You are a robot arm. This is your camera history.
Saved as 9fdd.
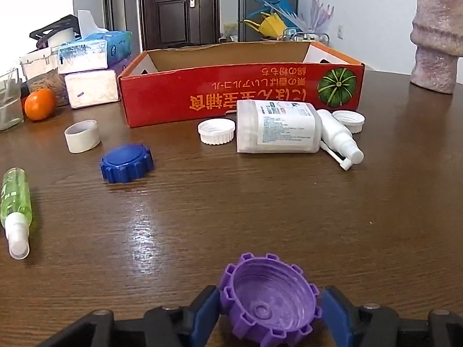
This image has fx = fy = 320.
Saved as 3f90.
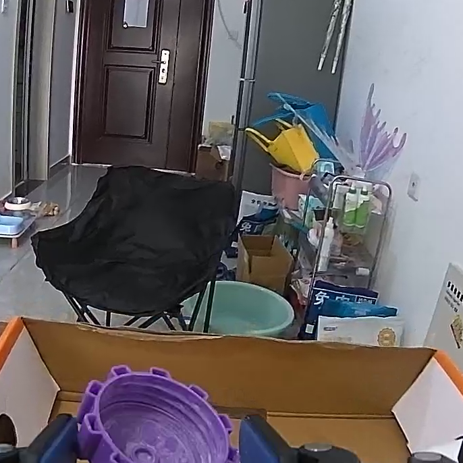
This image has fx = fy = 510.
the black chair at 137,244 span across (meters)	0.54
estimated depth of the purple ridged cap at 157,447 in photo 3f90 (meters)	0.16
